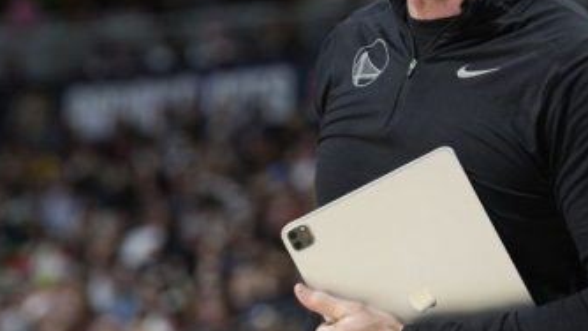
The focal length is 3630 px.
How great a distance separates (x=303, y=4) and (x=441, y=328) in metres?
39.0

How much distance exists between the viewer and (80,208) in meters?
32.2

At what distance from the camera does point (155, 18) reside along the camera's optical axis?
4303cm

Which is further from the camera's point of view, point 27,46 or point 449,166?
point 27,46

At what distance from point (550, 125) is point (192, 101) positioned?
32836 millimetres

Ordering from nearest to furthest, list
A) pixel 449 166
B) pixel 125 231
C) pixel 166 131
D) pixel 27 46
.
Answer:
pixel 449 166, pixel 125 231, pixel 166 131, pixel 27 46

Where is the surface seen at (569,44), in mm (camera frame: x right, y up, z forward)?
(315, 138, 4145)

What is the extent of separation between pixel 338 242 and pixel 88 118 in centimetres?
3453

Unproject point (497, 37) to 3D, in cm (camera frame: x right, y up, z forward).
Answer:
(24, 15, 428)

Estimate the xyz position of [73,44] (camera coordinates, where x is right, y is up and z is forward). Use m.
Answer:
(-2.65, 1.45, 43.49)

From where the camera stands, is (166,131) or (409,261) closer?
(409,261)

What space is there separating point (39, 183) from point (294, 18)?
6.45 meters

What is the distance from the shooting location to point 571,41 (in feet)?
13.6

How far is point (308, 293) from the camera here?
4.23 meters

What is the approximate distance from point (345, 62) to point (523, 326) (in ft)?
2.51

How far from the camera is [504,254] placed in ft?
13.4

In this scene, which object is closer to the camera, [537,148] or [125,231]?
[537,148]

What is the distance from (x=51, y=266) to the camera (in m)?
27.7

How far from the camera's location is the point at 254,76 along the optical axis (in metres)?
36.7

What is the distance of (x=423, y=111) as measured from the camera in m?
4.24

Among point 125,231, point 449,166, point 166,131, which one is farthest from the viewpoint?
point 166,131

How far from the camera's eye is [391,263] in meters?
4.18

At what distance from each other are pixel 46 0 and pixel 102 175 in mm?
19066
